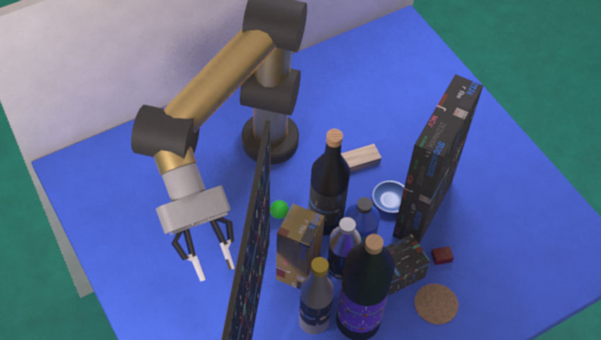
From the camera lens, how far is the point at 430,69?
81.56 inches

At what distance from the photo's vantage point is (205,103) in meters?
1.627

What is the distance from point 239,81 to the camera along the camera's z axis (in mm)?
1641

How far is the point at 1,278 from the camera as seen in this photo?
8.095ft

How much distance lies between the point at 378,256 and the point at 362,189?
1.406 feet

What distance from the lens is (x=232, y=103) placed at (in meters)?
1.994

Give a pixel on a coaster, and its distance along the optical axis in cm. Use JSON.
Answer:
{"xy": [436, 304], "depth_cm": 171.8}

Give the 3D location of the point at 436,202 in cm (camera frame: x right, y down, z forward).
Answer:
(27.5, 6.5, 174.7)

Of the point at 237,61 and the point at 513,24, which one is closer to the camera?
the point at 237,61

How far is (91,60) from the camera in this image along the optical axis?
1.757m

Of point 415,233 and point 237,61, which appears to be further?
point 415,233

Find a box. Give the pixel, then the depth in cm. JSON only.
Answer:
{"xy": [298, 245], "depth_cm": 158.9}

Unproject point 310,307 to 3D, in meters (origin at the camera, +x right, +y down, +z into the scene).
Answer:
(0.018, 0.252, 1.582)

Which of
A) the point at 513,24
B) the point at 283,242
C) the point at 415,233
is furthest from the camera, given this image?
the point at 513,24

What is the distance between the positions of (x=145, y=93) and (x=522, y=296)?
0.919 m

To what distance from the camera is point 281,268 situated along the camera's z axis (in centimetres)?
169.4

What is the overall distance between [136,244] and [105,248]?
0.062 metres

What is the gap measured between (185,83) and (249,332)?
2.402 feet

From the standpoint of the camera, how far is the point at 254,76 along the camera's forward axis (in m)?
1.734
